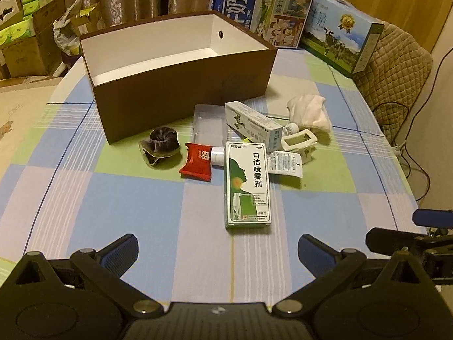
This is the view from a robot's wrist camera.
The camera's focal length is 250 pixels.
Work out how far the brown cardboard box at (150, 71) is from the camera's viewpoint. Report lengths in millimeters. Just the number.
322

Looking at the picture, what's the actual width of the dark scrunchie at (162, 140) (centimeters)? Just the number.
5.0

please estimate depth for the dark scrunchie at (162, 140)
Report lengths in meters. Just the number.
0.383

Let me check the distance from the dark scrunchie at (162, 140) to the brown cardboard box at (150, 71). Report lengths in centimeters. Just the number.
11.3

